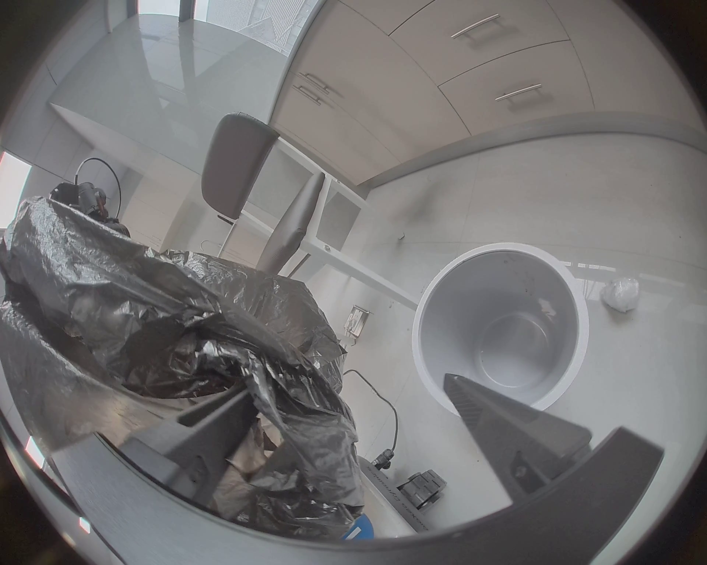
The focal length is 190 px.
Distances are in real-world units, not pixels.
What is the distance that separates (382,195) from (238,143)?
84.9 centimetres

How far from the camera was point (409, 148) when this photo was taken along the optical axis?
2.369 feet

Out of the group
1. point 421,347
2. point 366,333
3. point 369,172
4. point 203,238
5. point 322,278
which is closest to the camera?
point 421,347

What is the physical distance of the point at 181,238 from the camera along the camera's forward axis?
1.983 m

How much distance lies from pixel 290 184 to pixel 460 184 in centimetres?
86.5

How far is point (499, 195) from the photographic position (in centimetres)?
49.2

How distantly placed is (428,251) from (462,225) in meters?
0.149

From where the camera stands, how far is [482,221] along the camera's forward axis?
515 millimetres

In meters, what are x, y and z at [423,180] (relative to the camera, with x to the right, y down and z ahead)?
(0.348, -0.509, 0.846)

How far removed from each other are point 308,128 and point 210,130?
1.757 ft

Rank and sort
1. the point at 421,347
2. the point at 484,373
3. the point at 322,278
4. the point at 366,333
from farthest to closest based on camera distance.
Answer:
the point at 322,278 > the point at 366,333 > the point at 484,373 > the point at 421,347

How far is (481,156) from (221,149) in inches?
38.16

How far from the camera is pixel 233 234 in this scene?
2131mm

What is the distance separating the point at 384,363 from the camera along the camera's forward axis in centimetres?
59.2

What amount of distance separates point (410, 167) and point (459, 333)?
3.073 feet

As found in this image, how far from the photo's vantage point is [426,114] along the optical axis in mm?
528

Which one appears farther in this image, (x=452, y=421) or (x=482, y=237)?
(x=482, y=237)

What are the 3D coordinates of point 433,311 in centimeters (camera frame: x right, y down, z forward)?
(13.3, 4.6, 29.9)

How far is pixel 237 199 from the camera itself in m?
0.602

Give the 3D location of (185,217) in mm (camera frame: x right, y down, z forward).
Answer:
(-2226, -866, 1934)

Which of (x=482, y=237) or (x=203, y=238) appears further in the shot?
(x=203, y=238)

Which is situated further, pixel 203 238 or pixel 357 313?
pixel 203 238

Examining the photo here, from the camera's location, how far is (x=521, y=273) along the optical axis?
22.7cm
